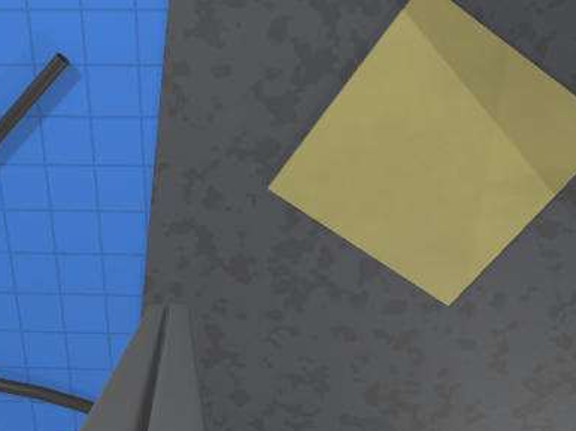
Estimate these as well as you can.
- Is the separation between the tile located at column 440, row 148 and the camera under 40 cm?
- Yes
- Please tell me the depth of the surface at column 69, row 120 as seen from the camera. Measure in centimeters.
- 21.0 cm
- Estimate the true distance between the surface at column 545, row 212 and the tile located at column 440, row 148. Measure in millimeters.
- 59 mm
